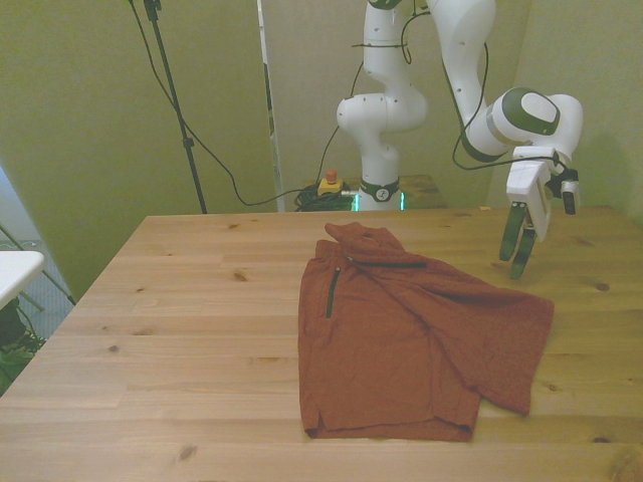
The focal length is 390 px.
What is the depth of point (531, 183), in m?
0.626
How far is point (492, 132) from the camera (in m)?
0.733
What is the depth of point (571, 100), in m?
0.717
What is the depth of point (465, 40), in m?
0.743
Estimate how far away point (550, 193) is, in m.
0.706
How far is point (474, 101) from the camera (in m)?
0.810
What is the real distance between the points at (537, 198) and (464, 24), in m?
0.348
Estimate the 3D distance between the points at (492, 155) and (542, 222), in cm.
16.7
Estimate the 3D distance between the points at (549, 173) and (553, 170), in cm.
1.5
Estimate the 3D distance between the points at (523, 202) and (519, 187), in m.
0.035
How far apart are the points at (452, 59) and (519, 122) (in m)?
0.202
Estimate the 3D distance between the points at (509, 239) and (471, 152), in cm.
24.1
